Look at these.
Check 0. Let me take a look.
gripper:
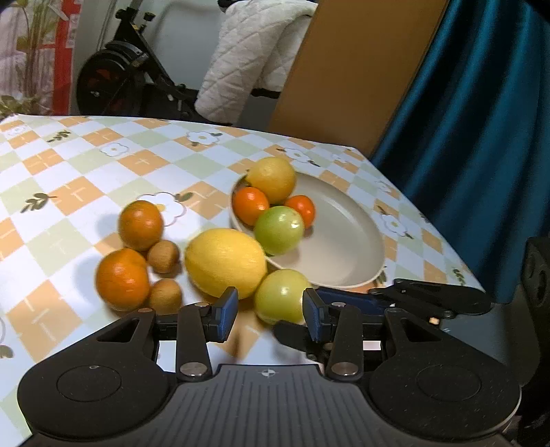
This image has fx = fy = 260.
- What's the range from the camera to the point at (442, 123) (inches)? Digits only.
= 19.4
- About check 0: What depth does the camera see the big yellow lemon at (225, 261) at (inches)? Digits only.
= 7.1
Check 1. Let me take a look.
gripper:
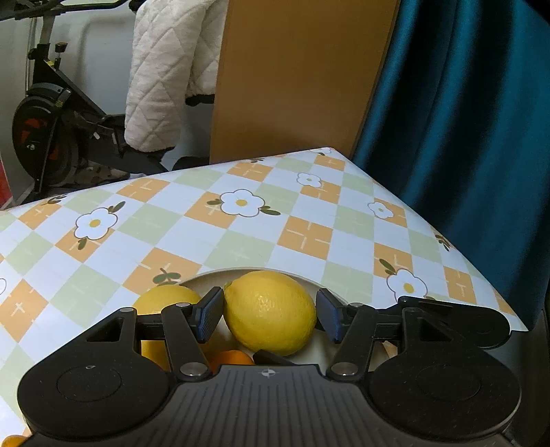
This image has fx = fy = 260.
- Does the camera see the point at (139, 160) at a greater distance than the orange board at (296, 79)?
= yep
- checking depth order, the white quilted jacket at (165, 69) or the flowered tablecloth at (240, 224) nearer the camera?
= flowered tablecloth
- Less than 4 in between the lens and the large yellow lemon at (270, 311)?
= nope
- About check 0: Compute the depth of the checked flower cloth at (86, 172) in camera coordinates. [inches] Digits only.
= 10.0
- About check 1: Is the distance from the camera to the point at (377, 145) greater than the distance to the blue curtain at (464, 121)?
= yep
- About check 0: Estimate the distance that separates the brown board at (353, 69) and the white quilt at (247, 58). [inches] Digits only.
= 12.8
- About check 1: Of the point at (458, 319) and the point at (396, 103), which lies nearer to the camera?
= point at (458, 319)
